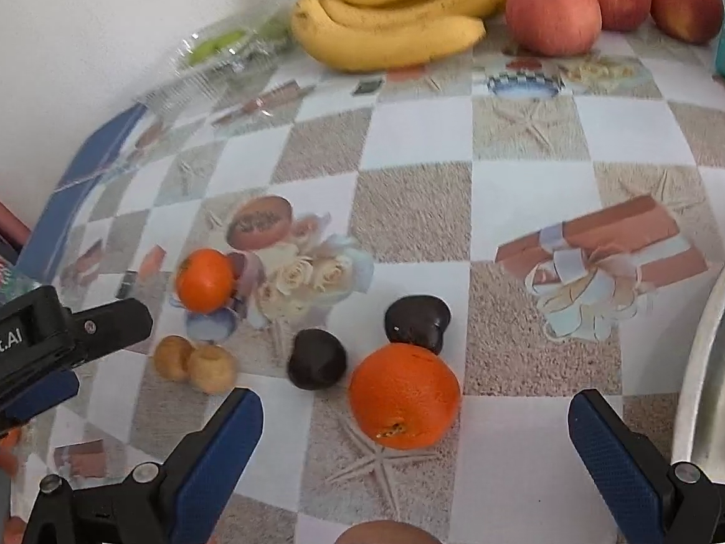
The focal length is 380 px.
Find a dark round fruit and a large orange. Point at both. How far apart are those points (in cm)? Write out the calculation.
Dark round fruit: pixel (415, 319), depth ≈ 14.8 cm
Large orange: pixel (402, 392), depth ≈ 12.1 cm
Difference across the image ≈ 2.2 cm
Depth difference = 14.8 - 12.1 = 2.7 cm
Total distance = sqrt(difference across the image^2 + depth difference^2) = sqrt(2.2^2 + 2.7^2) = 3.5 cm
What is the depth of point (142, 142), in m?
0.353
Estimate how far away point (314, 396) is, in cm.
16.5
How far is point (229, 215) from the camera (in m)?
0.235
